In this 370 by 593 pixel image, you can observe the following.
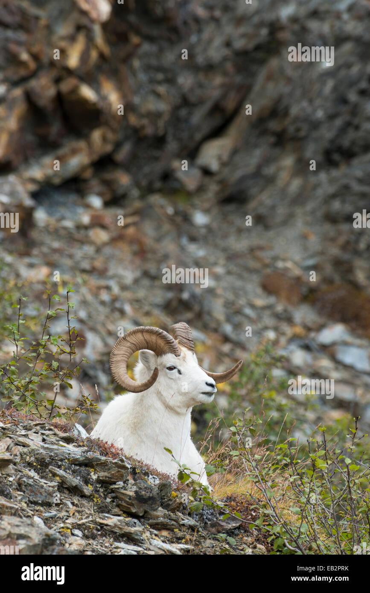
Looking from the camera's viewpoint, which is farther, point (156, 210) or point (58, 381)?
point (156, 210)

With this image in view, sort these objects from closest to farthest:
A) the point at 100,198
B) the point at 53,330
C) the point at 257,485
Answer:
the point at 257,485, the point at 53,330, the point at 100,198

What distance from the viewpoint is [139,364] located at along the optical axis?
21.5 ft

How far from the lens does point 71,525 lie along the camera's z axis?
13.5ft

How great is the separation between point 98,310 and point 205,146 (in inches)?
437

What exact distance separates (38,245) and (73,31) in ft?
23.3

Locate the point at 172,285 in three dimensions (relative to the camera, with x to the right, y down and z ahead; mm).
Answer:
(-458, -389, 18812)

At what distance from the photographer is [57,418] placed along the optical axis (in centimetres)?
629

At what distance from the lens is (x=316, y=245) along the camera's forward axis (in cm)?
2216

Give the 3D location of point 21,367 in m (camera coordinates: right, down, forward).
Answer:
(-3.60, 1.56, 11.55)

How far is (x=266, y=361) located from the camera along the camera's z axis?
1395cm

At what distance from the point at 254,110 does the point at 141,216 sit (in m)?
7.14

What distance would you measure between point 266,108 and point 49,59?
10110 millimetres

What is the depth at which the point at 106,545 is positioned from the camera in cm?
408

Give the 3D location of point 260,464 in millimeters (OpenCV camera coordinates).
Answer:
(803, 1800, 5625)

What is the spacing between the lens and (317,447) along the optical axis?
17.9 ft

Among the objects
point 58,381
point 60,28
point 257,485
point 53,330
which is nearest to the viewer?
point 257,485

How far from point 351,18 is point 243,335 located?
1456 cm

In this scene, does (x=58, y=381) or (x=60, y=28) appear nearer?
(x=58, y=381)

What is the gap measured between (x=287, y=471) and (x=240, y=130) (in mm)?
20721

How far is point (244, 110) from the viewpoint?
2338 cm

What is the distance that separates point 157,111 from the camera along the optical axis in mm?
21062

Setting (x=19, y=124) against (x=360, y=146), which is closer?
(x=19, y=124)
